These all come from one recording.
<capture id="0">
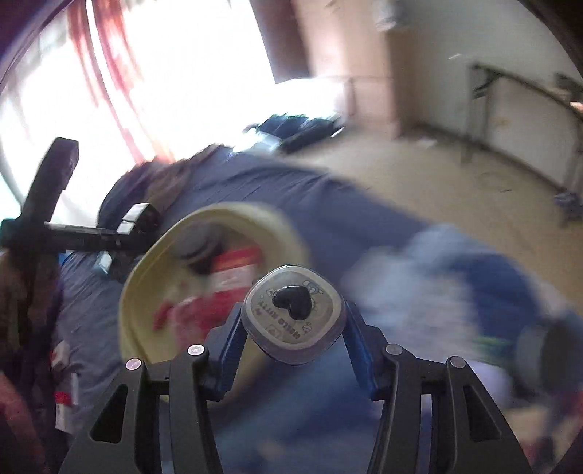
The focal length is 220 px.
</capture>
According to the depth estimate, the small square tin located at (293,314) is 10.0 centimeters from the camera.
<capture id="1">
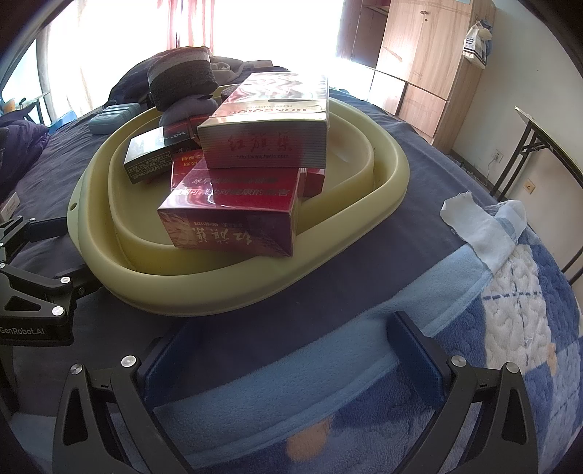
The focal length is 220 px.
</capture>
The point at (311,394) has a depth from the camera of 11.2 centimeters.
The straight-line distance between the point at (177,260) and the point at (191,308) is 3.1 centimeters.
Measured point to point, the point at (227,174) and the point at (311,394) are 12.8 centimeters apart.
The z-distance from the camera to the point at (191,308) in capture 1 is 9.6 centimeters.
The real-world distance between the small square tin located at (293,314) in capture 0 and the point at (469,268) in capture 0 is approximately 24.1 centimeters.
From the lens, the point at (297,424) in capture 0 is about 17.0 centimeters away.
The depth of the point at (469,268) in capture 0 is 21.3 centimeters.
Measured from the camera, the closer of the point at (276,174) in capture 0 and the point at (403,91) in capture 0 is the point at (276,174) in capture 0.
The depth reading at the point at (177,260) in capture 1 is 11.4 centimeters.
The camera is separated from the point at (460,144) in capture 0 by 138.7 centimeters.
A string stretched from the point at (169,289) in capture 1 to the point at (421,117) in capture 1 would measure 205.7 centimeters.
